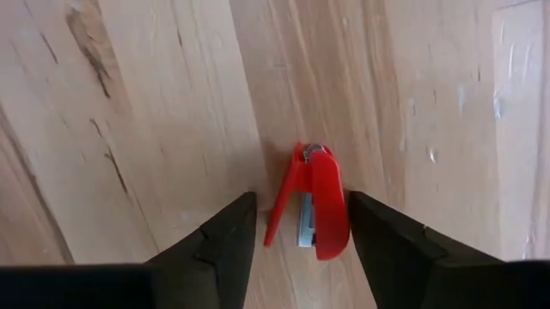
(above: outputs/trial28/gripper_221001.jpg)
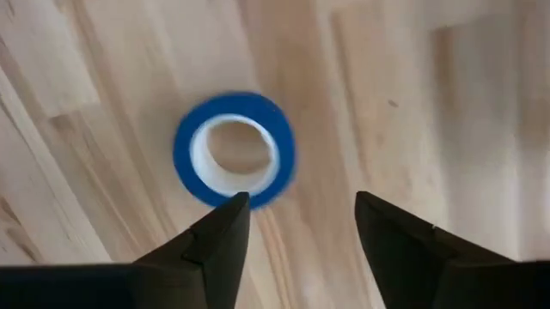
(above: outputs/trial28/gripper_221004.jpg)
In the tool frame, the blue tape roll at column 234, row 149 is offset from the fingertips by 4 centimetres left, 0 centimetres up and 6 centimetres forward.
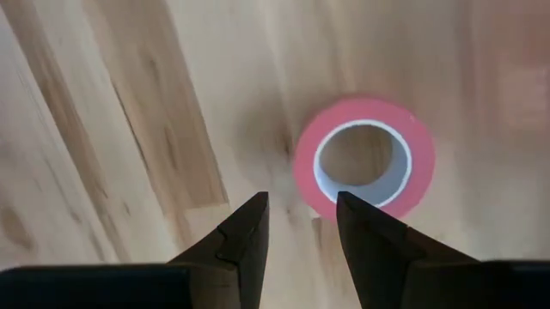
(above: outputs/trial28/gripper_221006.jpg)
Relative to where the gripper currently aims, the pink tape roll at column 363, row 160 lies 3 centimetres right and 0 centimetres up.
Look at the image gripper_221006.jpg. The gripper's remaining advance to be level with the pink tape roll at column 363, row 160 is 4 centimetres.
